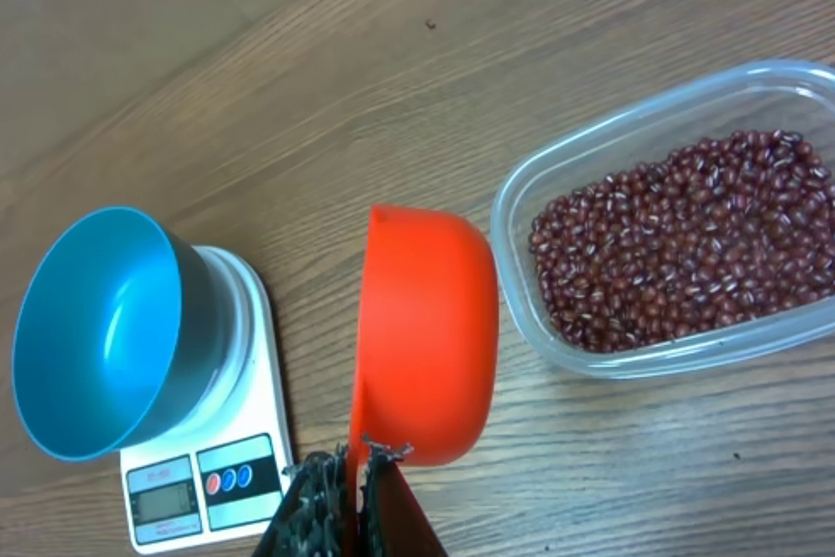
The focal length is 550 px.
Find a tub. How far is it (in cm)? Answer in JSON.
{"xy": [827, 95], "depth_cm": 22.4}
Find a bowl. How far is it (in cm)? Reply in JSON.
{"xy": [97, 325], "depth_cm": 43.3}
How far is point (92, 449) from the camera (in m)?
0.352
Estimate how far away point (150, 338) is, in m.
0.418
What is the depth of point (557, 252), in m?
0.285
